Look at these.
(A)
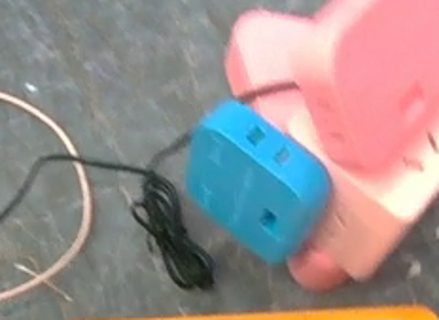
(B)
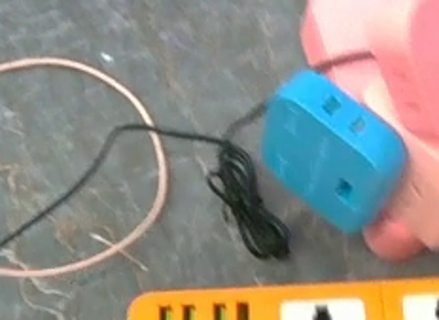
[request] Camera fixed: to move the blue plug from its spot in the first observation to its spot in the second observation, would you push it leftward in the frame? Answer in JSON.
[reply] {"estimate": "no"}
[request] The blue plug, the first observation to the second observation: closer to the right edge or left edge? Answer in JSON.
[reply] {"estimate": "right edge"}
